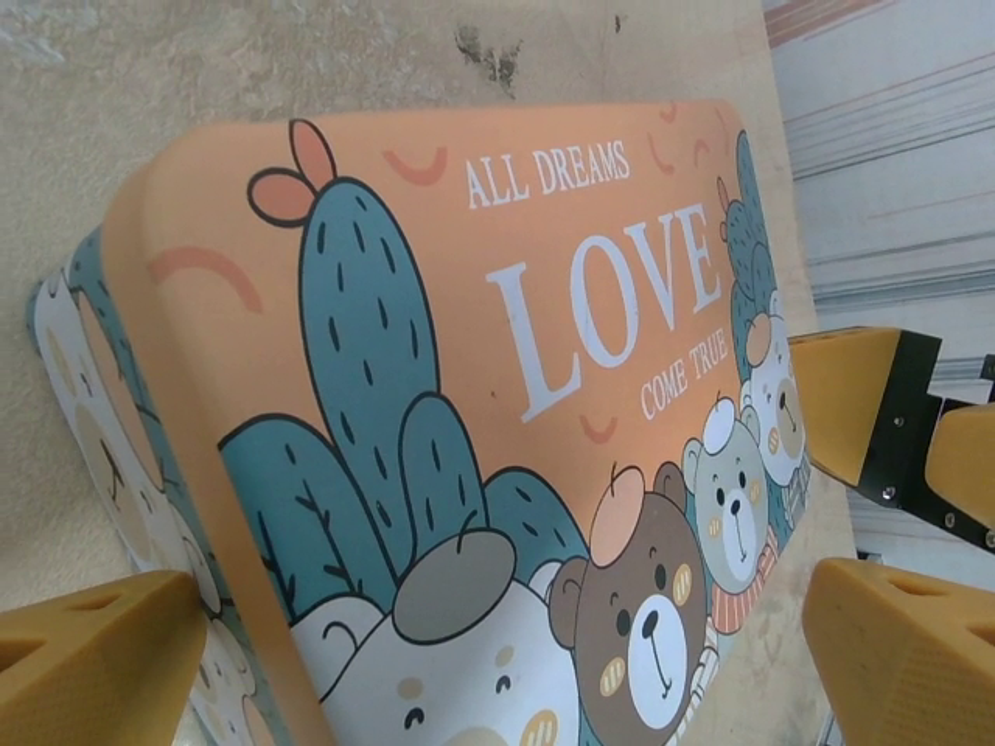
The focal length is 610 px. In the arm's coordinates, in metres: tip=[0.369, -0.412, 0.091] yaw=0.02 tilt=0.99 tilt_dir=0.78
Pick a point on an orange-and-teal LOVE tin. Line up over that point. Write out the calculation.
Orange-and-teal LOVE tin: pixel (432, 381)
Going straight down, the gripper lands at: (496, 590)
Error right in the image ≈ -0.019 m
Error up in the image ≈ 0.030 m
Image right, in the arm's axes = (cos(yaw), sin(yaw)) = (cos(0.02), sin(0.02)) = (1.000, 0.020)
Image up, in the arm's axes = (-sin(yaw), cos(yaw)) = (-0.020, 1.000)
Move = error right · image right + error up · image up = -0.019 · (1.000, 0.020) + 0.030 · (-0.020, 1.000) = (-0.020, 0.030) m
New position = tip + move = (0.369, -0.412) + (-0.020, 0.030) = (0.349, -0.382) m
Length of the move = √((-0.020)² + 0.030²) = 0.036 m
Lined up before moving (within 0.02 m)? 0.036 ≥ 0.02, so no
